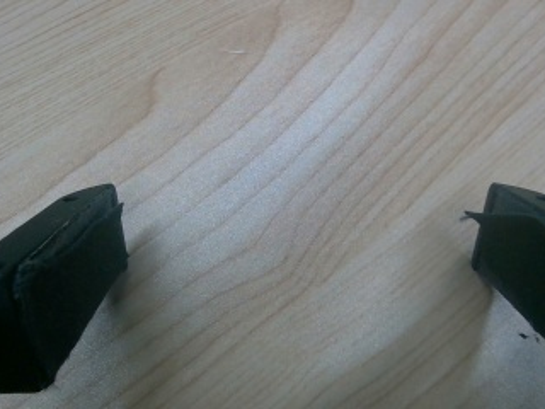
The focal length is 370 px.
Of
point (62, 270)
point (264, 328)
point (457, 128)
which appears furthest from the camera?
point (457, 128)

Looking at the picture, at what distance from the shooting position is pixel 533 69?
121mm

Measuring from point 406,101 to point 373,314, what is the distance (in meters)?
0.067

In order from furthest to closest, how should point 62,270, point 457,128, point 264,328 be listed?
1. point 457,128
2. point 264,328
3. point 62,270

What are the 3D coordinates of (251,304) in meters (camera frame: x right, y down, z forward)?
(-0.005, 0.025, 0.092)

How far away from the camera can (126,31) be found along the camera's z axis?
0.128 meters

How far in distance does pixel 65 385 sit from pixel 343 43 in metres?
0.127

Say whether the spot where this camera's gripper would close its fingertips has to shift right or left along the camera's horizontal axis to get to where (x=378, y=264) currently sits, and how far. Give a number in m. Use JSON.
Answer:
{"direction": "right", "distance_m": 0.018}

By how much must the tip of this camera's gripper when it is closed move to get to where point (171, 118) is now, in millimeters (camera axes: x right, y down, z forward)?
(-41, -28, 2)

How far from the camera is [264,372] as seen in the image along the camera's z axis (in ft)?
0.280

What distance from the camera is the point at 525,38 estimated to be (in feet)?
0.415

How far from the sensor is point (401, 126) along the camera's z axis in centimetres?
11.2

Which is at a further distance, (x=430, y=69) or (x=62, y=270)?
(x=430, y=69)

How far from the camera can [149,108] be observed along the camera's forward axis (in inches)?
4.53

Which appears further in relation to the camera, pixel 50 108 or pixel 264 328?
pixel 50 108

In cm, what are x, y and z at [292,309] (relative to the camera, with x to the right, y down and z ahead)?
(0.5, 2.6, 9.1)

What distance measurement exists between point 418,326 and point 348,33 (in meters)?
0.097

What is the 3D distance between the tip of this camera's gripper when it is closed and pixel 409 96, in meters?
0.050

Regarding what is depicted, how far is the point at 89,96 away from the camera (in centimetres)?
11.7

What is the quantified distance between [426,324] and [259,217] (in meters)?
0.050

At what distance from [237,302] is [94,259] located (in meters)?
0.035

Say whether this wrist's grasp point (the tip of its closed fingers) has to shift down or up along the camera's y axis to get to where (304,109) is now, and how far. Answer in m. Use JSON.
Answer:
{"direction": "up", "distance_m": 0.031}

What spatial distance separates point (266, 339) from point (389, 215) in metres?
0.046

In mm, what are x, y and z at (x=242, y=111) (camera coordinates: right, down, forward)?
(-9, -29, 114)

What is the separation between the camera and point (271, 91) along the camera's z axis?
11.7 centimetres

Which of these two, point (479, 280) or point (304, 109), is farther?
point (304, 109)

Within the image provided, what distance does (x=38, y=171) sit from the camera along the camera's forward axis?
0.106m
